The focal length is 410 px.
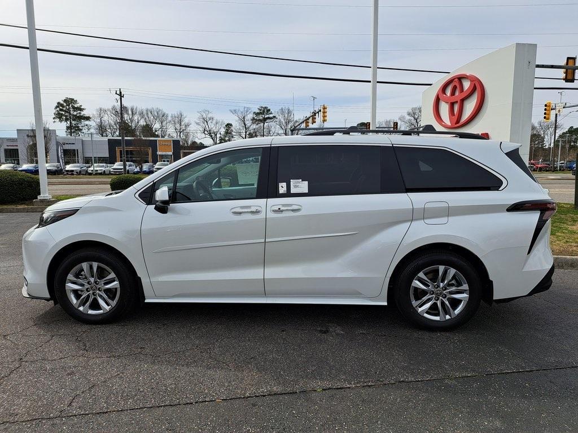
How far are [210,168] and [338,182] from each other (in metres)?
1.27

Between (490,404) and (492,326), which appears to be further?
(492,326)

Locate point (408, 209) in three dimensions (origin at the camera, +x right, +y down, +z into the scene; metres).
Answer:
(1.10, -0.06, 3.72)

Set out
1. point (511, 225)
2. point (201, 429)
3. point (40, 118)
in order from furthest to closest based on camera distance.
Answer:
point (40, 118), point (511, 225), point (201, 429)

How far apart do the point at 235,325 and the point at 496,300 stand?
8.19 feet

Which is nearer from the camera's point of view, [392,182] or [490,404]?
[490,404]

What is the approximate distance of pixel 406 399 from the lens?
9.15ft

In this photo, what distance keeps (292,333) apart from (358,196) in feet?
4.71

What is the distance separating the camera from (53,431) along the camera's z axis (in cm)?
243

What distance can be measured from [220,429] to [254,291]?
4.98 ft

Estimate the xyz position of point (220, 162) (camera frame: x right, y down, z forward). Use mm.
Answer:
(-669, -530, 4000)

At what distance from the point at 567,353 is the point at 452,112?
29.1ft

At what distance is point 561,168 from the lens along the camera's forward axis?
64500 mm

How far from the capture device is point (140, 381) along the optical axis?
300cm

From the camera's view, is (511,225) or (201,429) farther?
(511,225)

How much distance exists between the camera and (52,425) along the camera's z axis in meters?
2.49

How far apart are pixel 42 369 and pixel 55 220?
1.45m

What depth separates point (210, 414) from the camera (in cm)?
261

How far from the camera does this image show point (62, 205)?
160 inches

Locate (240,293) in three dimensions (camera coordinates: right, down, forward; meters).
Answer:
(-0.46, 0.73, 3.87)

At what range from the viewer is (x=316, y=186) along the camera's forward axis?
3.85 m

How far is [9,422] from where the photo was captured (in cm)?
251

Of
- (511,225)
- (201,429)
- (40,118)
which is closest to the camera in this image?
(201,429)
